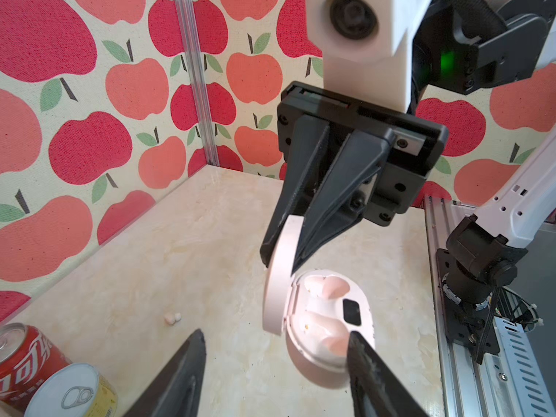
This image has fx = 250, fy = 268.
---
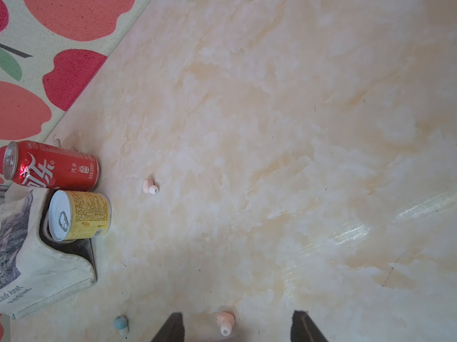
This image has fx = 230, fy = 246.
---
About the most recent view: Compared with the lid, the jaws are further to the right in the image.
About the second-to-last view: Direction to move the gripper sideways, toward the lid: left.
